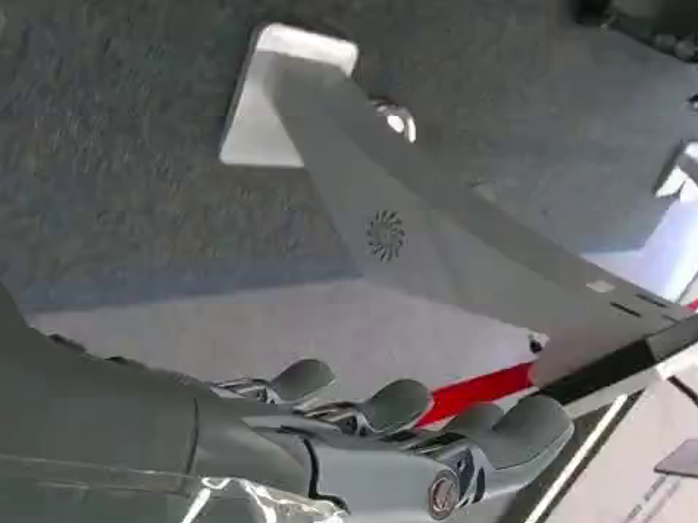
1. What distance is the point at x=429, y=244 from the camera at (cm)?
around 106.5 cm
2. What's the range from the camera to the point at x=346, y=378 (cm)?
around 250.6 cm
3. what depth is the point at x=588, y=319 at
Measure in cm.
around 87.6 cm
4. Looking at this photo, what's the depth of the point at x=444, y=284 (cm)?
around 104.9 cm
5. What distance separates the point at x=490, y=222 from the camera (cm)?
around 105.9 cm
6. I'd like the distance from the camera to the point at x=381, y=259. Measure in cm.
around 114.9 cm
